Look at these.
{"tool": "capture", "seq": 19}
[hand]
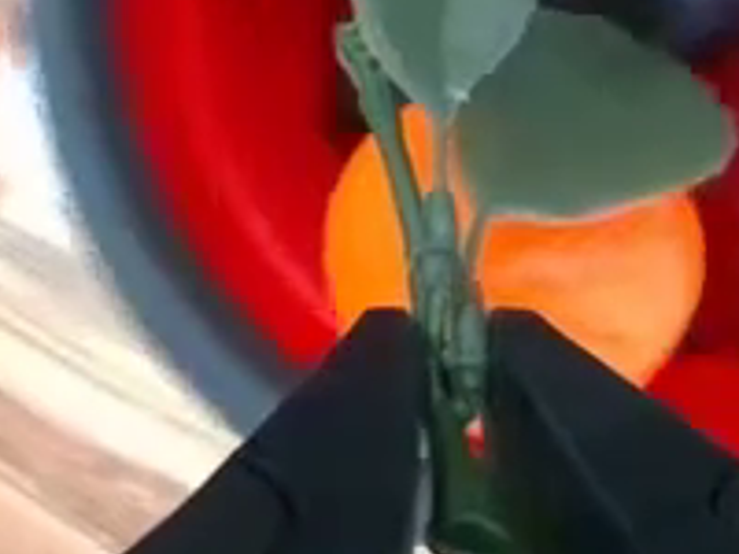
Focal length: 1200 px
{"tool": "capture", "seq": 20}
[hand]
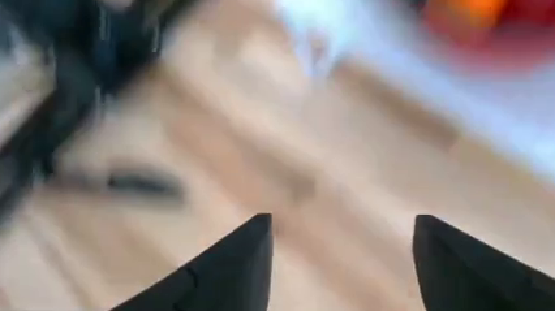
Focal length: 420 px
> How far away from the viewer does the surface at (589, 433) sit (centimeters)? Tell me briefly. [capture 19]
Somewhere near 8.1 cm.
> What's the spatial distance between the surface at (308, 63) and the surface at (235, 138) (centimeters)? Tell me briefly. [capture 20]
Roughly 12.0 cm.
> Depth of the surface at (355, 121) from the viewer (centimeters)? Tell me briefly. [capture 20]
Depth: 44.7 cm.
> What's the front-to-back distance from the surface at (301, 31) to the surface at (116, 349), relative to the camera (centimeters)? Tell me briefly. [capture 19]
By about 21.3 cm.
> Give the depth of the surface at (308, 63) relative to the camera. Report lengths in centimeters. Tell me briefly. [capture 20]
48.6 cm or so.
